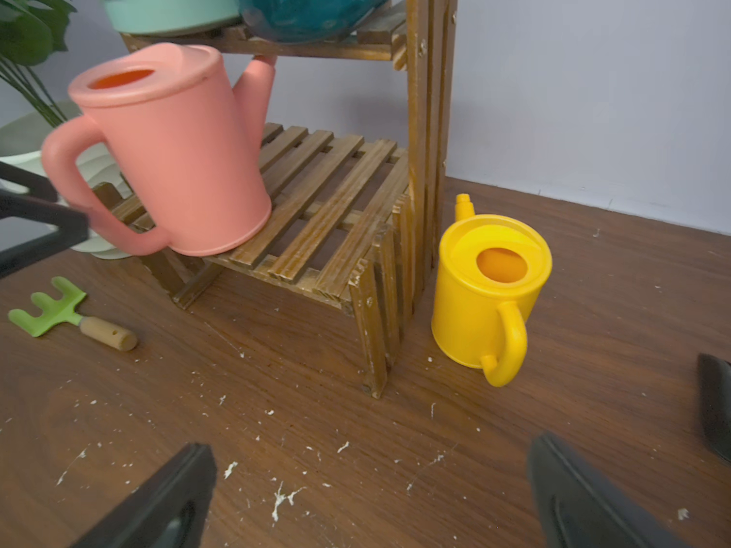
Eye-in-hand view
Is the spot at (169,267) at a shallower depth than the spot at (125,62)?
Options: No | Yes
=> No
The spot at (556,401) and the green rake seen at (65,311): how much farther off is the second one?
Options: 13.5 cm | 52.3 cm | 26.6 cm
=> 13.5 cm
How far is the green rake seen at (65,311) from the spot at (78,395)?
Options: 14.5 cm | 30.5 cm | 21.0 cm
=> 14.5 cm
